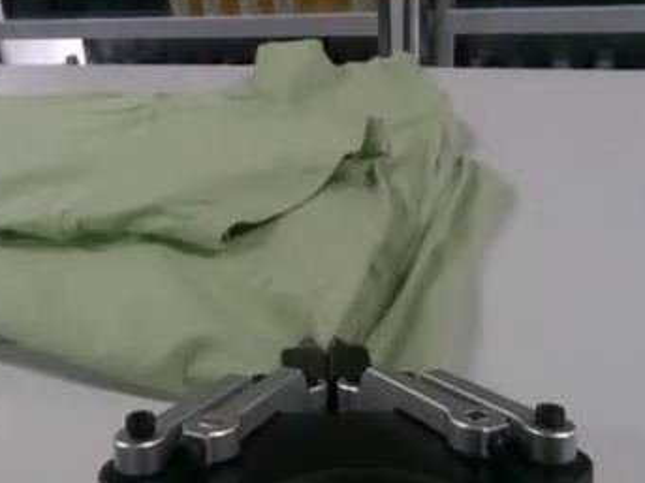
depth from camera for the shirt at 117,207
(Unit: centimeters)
34.8 cm
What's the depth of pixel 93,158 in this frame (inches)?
16.7 in
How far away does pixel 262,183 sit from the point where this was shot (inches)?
14.6 in
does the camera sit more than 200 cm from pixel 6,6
no
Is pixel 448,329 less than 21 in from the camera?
yes
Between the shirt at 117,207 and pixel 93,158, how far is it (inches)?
3.8 in
